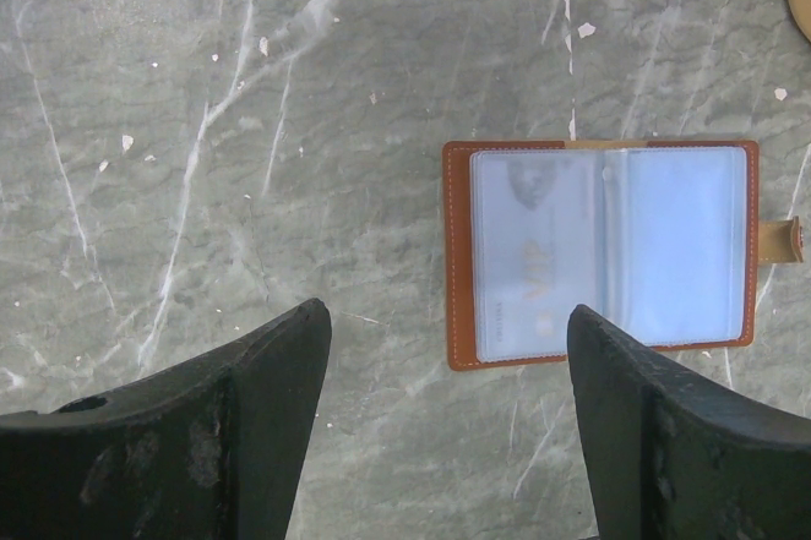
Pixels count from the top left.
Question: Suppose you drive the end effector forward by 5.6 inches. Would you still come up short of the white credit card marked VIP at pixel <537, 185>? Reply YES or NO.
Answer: NO

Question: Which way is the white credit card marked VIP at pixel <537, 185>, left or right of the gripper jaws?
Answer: With the gripper as reference, the white credit card marked VIP at pixel <537, 185> sits to the right.

